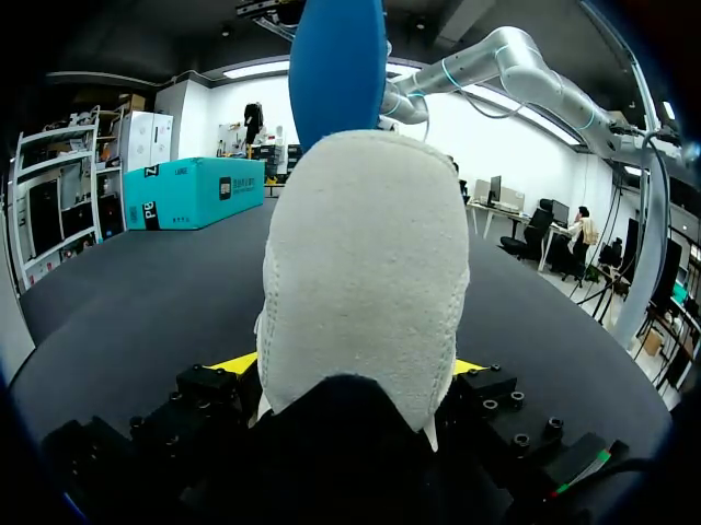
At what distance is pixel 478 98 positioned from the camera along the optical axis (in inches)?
94.37

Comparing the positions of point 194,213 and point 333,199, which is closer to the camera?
point 333,199

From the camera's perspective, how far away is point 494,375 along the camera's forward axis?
0.216ft

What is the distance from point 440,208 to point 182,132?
3.789 meters

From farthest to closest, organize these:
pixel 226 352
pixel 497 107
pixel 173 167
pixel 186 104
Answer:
1. pixel 497 107
2. pixel 186 104
3. pixel 173 167
4. pixel 226 352

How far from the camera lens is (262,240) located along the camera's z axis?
0.374 m

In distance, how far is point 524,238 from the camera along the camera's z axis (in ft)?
9.412

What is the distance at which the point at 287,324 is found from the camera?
61 mm

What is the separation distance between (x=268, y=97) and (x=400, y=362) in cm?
379.7

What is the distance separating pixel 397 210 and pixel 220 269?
25.7 cm

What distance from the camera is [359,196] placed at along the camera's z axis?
6.1 cm

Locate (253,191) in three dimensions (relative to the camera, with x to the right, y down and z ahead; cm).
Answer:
(-30.2, -24.4, 66.7)

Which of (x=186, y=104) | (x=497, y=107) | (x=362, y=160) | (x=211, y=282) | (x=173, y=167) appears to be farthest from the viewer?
(x=497, y=107)

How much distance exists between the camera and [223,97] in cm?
254.3

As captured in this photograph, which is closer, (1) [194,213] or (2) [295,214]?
(2) [295,214]

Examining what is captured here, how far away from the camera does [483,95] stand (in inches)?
87.84

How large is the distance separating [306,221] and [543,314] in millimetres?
300

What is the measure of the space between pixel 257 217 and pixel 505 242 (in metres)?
2.776

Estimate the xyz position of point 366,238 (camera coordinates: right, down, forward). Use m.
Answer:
(0.005, -0.008, 0.060)

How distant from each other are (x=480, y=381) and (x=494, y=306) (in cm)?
19.7

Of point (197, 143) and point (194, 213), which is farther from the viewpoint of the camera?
point (197, 143)

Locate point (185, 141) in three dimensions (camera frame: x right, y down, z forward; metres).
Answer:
(-2.378, -1.856, 2.377)

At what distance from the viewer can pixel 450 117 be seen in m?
2.601
